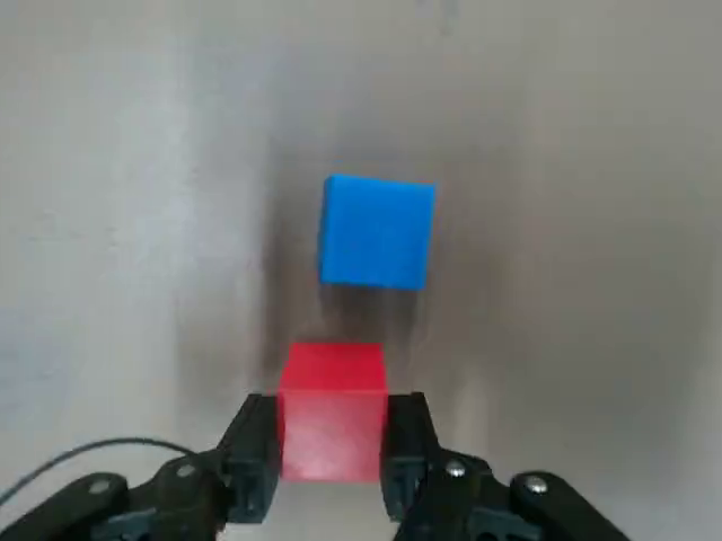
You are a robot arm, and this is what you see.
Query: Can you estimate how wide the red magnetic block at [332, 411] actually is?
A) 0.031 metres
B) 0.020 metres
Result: A
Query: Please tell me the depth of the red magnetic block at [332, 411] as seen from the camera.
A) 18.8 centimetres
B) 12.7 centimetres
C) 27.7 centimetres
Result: B
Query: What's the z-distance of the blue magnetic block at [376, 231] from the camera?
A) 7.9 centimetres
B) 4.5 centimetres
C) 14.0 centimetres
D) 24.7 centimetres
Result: C
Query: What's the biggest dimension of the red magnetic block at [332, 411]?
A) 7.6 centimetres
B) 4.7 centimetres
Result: B
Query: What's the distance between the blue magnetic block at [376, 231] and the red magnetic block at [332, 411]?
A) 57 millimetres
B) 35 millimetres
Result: A
